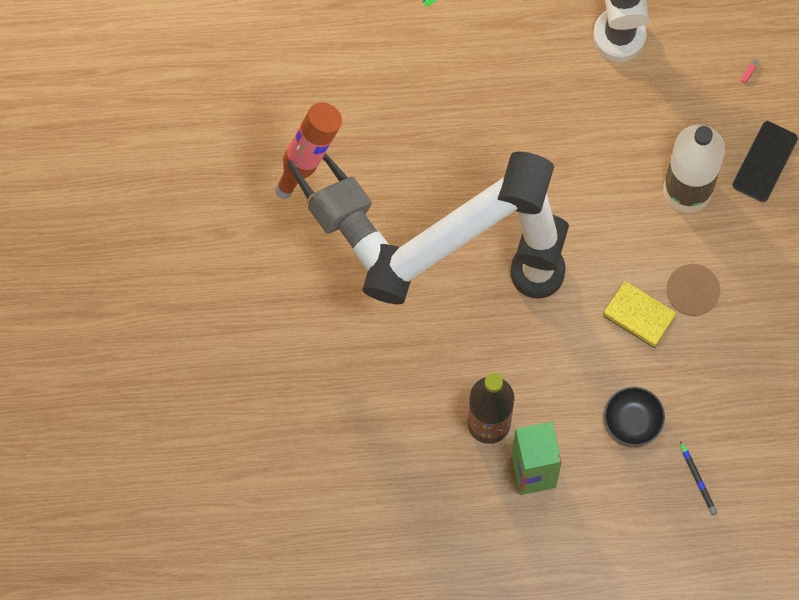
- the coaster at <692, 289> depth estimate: 548 cm
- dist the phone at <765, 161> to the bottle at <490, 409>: 74 cm
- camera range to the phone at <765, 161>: 554 cm
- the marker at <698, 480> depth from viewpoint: 538 cm
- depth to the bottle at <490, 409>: 521 cm
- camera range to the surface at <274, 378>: 545 cm
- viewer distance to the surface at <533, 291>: 545 cm
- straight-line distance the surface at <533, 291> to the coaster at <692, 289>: 29 cm
